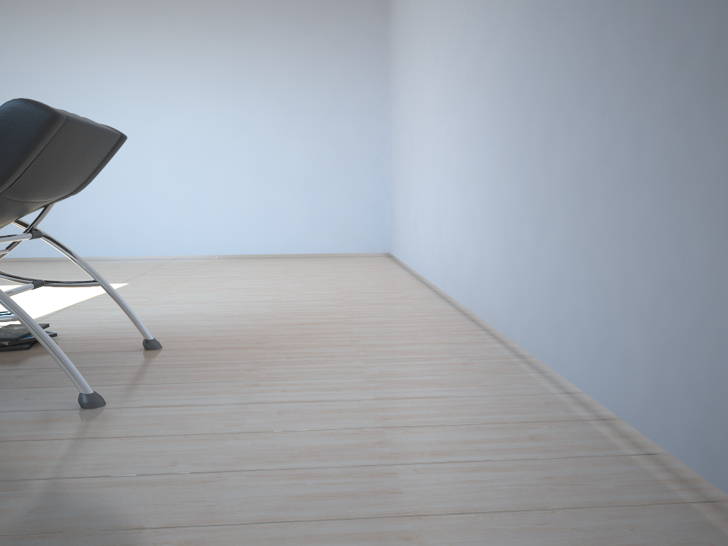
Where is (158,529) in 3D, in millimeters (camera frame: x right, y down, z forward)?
(-407, 506, 1246)

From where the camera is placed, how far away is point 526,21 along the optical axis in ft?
7.97

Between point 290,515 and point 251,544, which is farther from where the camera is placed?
point 290,515

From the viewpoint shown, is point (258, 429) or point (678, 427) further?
point (258, 429)

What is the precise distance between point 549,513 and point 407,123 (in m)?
4.56

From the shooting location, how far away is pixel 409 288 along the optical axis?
446 cm

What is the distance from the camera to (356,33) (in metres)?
6.61

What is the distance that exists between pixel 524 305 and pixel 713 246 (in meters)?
1.21

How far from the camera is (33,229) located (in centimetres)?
259

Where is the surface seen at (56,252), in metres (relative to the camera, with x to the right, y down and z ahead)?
(-3.23, -0.21, 6.62)

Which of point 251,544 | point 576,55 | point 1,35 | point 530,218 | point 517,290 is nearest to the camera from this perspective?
point 251,544

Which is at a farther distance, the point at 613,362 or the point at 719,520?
the point at 613,362

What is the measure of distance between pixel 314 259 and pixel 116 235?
2.11 meters

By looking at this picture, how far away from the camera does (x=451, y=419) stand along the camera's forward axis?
1845mm

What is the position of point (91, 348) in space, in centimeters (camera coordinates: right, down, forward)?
(-119, 33, 275)

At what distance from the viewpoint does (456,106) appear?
3.61 meters

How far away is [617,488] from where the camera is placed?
4.61ft

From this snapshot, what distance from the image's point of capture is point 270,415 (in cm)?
189

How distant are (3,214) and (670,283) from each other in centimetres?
211

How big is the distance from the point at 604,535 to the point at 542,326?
1.16 m

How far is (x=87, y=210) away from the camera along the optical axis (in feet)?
21.6

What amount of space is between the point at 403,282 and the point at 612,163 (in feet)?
10.1

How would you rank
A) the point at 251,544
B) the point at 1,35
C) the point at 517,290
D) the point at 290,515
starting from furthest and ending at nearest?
the point at 1,35
the point at 517,290
the point at 290,515
the point at 251,544
